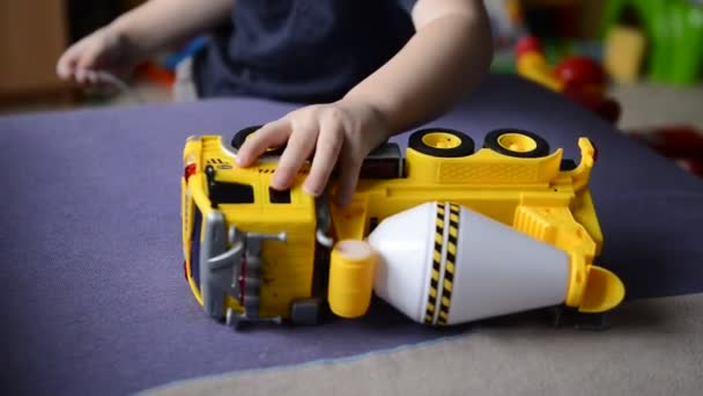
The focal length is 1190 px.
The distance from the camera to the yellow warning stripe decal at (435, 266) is thirty inches.
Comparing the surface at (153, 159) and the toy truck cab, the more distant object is the surface at (153, 159).
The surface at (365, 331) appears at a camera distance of thirty-two inches.
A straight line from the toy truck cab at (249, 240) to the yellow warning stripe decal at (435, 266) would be five inches long.
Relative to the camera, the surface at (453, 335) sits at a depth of thirty-two inches.
